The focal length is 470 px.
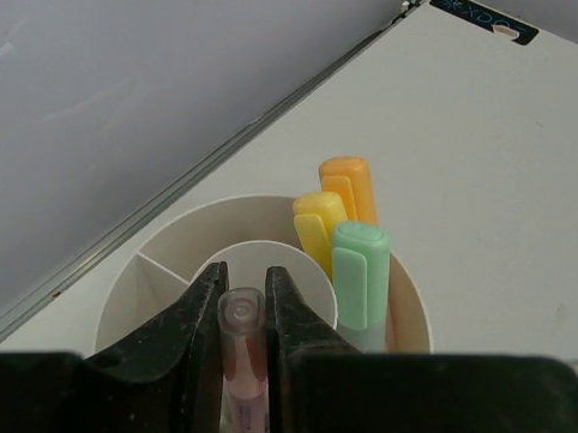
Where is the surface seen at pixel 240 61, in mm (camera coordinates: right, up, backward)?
(-41, 131, -399)

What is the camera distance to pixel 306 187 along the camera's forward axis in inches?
14.56

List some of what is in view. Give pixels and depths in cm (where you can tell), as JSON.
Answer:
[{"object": "round white container", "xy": [185, 217], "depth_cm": 23.9}, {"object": "clear cap", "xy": [242, 346]}]

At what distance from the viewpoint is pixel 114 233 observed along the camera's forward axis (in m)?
0.386

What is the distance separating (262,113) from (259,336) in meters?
0.377

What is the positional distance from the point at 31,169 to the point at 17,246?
0.062 meters

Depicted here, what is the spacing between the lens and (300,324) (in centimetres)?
9.5

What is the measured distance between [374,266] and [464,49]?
36.4 centimetres

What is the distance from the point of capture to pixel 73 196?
1.109 feet

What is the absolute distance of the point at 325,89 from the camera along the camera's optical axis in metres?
0.435

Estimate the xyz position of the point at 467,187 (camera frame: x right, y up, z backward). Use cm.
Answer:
(13.8, 2.2, -37.3)

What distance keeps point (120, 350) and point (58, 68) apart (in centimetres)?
24.7

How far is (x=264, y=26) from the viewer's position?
398 millimetres

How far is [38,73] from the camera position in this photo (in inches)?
10.41

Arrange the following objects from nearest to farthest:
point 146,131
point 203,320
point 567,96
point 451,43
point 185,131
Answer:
point 203,320 < point 146,131 < point 185,131 < point 567,96 < point 451,43

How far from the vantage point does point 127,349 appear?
80 millimetres

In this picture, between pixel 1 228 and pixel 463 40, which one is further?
pixel 463 40

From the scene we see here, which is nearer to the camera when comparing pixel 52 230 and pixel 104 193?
pixel 52 230
